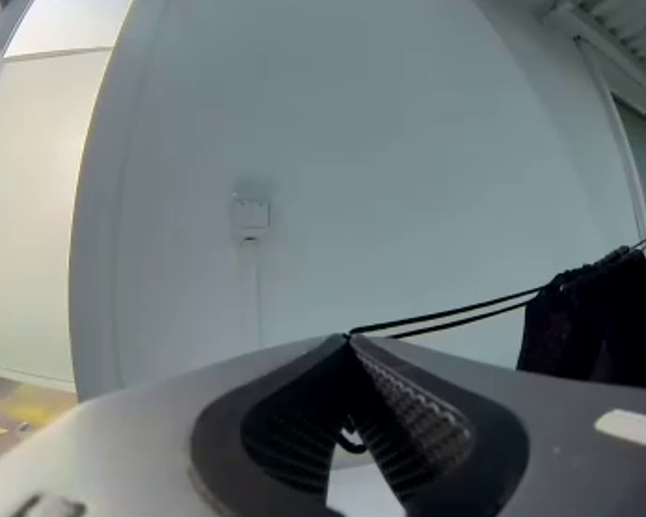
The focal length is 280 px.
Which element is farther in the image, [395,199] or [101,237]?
[395,199]

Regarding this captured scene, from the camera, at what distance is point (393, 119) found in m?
0.669

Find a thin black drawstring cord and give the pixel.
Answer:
(464, 309)

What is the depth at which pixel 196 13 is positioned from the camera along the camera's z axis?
1.803ft

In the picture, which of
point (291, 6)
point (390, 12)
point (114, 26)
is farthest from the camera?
point (114, 26)

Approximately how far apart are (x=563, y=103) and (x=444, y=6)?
2.358 ft

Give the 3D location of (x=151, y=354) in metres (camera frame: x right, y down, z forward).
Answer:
(-0.346, 0.207, 0.535)

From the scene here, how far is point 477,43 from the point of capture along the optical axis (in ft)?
2.523

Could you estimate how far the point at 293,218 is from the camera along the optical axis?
1.992ft

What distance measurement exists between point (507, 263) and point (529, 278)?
0.114 meters

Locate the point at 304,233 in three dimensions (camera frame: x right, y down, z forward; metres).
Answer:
(-0.041, -0.054, 0.611)

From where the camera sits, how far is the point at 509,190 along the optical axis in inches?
29.69

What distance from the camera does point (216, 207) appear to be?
0.571 meters

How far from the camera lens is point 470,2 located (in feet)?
2.568

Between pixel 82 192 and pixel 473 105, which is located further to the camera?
pixel 473 105

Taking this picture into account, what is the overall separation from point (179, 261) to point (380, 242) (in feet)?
1.450

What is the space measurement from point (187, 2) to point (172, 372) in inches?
37.11

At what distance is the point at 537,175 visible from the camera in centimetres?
79.3
